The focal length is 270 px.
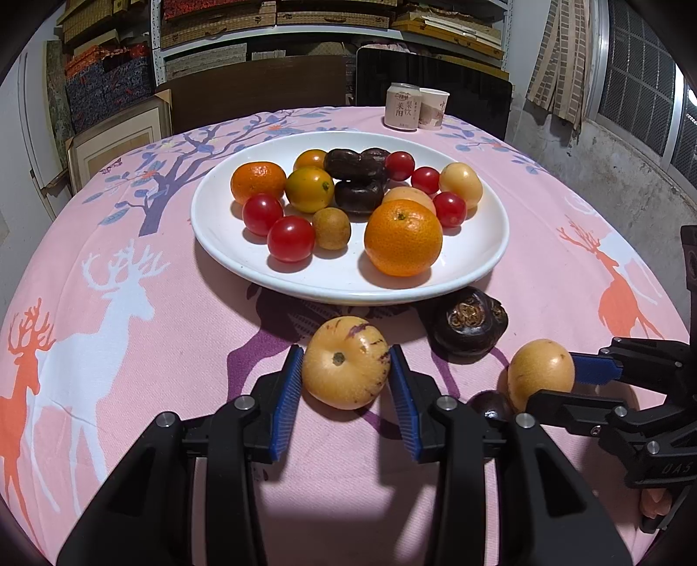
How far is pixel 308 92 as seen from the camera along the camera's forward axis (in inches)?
39.43

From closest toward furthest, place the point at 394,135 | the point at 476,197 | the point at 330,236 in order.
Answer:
the point at 330,236 < the point at 476,197 < the point at 394,135

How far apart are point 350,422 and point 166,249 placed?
0.194 meters

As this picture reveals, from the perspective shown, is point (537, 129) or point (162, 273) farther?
point (537, 129)

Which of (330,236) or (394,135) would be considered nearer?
(330,236)

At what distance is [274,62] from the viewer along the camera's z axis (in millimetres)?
855

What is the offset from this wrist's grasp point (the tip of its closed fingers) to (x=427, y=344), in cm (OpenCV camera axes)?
(4.8, -0.2, 1.6)

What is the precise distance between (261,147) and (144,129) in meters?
1.128

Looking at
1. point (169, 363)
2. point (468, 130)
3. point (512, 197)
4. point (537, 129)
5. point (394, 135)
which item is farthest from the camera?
point (537, 129)

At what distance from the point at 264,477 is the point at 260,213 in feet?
0.510

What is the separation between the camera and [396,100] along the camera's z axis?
38.6 centimetres

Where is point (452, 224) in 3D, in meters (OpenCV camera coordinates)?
(0.085, -0.050, 0.195)

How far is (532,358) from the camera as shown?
0.349 ft

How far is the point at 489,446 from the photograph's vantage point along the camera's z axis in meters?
0.062

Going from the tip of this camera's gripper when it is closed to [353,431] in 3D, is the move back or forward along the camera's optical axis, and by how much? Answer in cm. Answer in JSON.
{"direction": "back", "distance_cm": 1.9}

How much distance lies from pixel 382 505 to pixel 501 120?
73.57 inches

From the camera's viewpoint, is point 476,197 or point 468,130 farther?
point 468,130

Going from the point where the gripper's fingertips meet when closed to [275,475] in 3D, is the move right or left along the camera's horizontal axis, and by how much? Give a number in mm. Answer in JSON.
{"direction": "left", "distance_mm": 31}

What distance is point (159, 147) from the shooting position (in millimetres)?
380

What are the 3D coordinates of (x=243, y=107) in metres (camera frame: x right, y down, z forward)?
(-0.459, -0.820, 0.960)

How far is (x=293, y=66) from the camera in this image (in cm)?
89.7

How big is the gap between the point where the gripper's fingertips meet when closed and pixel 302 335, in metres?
0.029

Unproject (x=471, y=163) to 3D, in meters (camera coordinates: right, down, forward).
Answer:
(0.192, -0.186, 0.342)

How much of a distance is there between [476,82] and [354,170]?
1527 mm

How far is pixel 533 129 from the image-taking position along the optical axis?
43.50 inches

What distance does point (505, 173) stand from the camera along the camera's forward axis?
33.1cm

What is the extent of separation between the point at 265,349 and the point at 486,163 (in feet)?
1.359
